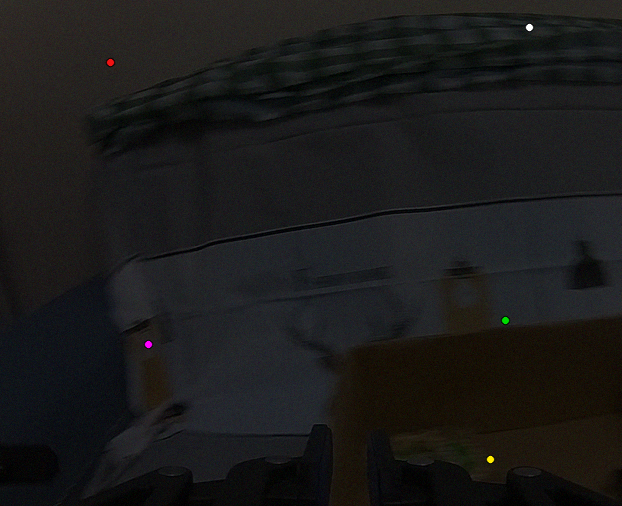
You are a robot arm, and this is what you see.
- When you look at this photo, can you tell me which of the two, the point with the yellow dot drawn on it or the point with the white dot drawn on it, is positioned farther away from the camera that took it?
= point with the white dot drawn on it
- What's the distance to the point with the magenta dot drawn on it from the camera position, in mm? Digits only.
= 585
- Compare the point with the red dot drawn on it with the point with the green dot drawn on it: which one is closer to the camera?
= point with the green dot drawn on it
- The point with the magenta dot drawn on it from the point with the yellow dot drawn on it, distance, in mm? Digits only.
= 429
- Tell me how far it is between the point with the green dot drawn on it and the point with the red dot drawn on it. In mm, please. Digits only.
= 849
